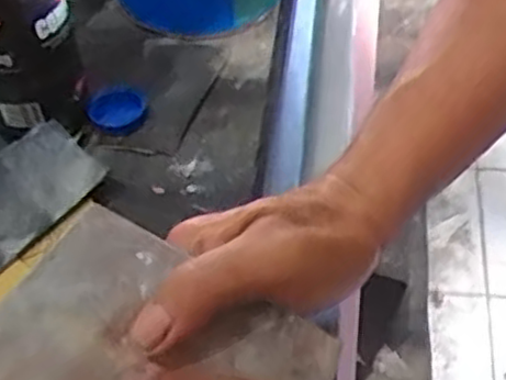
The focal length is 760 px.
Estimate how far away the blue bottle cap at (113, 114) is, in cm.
62.5
